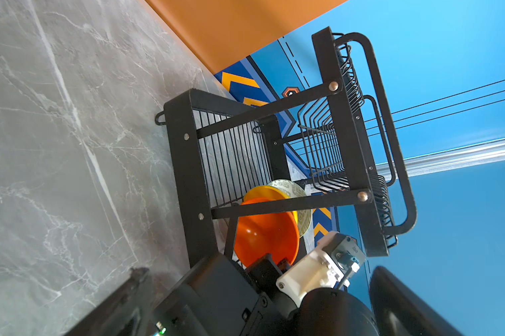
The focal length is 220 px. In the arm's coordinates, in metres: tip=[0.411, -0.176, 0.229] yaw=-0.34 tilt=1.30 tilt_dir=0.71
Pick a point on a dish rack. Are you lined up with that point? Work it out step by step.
Dish rack: pixel (227, 144)
Where the gripper would land if it went straight down: (43, 284)
Error right in the image ≈ 0.203 m
Error up in the image ≈ 0.234 m
Image right, in the arm's axes = (cos(yaw), sin(yaw)) = (cos(-0.34), sin(-0.34)) = (0.943, -0.333)
Image up, in the arm's axes = (-sin(yaw), cos(yaw)) = (0.333, 0.943)
Move = error right * image right + error up * image up = 0.203 * (0.943, -0.333) + 0.234 * (0.333, 0.943) = (0.269, 0.153) m
New position = tip + move = (0.411, -0.176) + (0.269, 0.153) = (0.680, -0.023) m
Length of the move = sqrt(0.269^2 + 0.153^2) = 0.309 m
Lined up (within 0.02 m)? 0.309 >= 0.02, so no
